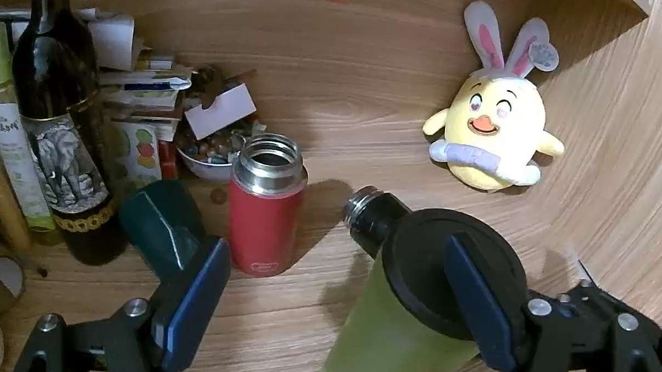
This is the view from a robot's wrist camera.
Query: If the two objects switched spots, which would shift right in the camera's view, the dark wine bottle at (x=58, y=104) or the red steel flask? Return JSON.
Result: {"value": "the dark wine bottle"}
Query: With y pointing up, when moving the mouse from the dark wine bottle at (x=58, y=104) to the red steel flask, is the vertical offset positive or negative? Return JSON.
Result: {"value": "negative"}
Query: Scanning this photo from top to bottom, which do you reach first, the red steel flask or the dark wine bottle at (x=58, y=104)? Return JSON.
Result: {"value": "the dark wine bottle"}
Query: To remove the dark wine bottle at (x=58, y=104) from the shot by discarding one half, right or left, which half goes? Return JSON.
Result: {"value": "left"}
